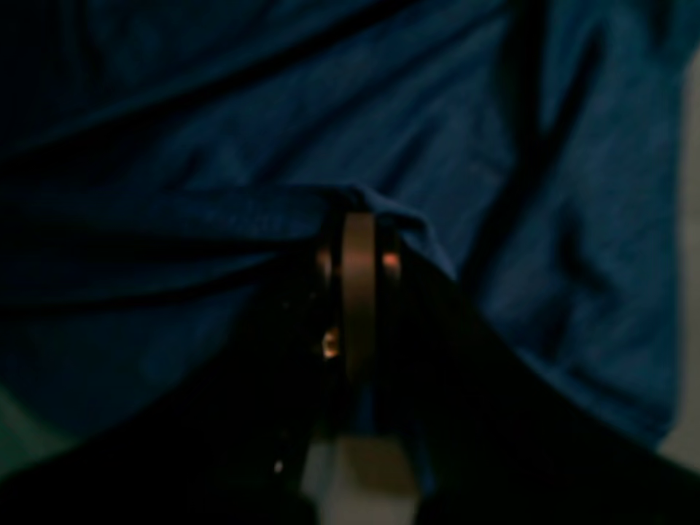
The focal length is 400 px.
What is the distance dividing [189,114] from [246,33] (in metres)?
0.046

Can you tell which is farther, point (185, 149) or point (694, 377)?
point (185, 149)

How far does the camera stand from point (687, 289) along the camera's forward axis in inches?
5.59

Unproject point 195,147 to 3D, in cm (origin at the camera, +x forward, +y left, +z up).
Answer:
(19.3, 7.3, 5.4)

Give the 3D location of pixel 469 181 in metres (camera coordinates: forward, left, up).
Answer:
(0.158, -0.048, 0.032)

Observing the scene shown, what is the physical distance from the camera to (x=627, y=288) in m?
0.140

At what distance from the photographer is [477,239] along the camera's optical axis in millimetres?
153

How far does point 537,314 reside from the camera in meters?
0.143

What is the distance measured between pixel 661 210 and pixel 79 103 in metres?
0.268

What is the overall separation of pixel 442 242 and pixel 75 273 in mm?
161

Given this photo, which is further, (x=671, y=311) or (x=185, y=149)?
(x=185, y=149)

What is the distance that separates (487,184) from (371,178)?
0.047 m

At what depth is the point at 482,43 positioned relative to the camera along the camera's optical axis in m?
0.163

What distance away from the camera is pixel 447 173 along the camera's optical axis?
0.160 m

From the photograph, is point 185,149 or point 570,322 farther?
point 185,149

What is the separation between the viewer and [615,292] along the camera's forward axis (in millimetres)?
140

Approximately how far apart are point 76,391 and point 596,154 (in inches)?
9.19

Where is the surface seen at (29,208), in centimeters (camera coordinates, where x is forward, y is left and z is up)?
(19.8, 15.3, 2.6)

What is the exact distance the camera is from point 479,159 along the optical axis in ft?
0.519

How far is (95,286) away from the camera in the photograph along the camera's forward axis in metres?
0.180

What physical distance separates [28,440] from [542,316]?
22.4 cm
